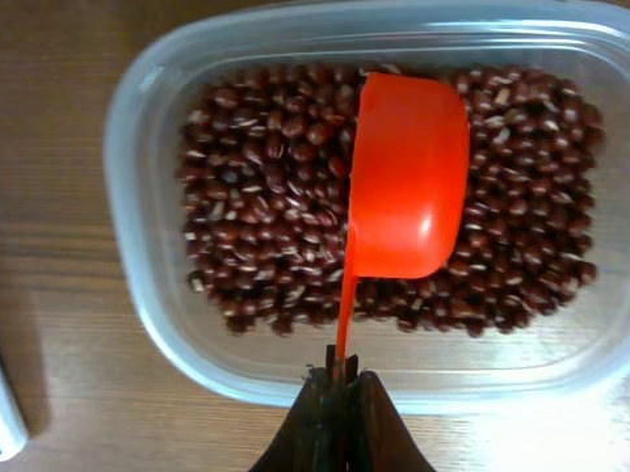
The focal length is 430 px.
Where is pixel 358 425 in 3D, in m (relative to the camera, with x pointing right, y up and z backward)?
(0.007, -0.031, -0.069)

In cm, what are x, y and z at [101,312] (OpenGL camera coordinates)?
(-11.1, -4.0, -23.3)

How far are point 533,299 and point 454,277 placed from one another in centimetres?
2.8

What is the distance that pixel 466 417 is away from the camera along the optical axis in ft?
0.712

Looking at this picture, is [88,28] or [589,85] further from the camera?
[88,28]

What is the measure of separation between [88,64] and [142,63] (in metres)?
0.101

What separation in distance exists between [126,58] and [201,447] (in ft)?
0.688

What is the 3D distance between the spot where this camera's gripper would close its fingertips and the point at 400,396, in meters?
0.139

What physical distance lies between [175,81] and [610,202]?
13.5 centimetres

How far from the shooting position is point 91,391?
0.251 metres

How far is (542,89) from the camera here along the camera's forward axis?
127 mm

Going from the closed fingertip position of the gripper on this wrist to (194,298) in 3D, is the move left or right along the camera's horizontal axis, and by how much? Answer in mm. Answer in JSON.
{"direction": "left", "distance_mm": 48}

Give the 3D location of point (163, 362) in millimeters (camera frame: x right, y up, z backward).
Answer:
(-81, -68, -236)

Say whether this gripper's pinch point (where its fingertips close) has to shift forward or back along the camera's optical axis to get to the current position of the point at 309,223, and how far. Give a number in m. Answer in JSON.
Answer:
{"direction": "forward", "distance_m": 0.051}

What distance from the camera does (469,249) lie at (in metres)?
0.146

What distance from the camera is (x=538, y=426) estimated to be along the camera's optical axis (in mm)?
212

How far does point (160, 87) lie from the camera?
11.7 centimetres

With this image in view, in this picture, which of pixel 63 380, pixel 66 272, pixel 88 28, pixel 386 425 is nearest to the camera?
pixel 386 425

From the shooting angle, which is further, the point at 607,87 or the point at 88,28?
the point at 88,28

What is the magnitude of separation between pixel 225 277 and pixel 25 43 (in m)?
0.143

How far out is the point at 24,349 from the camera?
249 mm

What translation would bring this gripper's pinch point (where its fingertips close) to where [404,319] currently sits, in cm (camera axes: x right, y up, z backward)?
(2.5, 0.4, -6.0)

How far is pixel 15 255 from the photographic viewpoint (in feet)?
0.754

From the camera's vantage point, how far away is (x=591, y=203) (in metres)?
0.132

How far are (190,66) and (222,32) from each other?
1.3 cm

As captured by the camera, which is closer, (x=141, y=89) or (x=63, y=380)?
(x=141, y=89)

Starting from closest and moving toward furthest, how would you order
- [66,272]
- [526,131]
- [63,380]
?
[526,131] < [66,272] < [63,380]
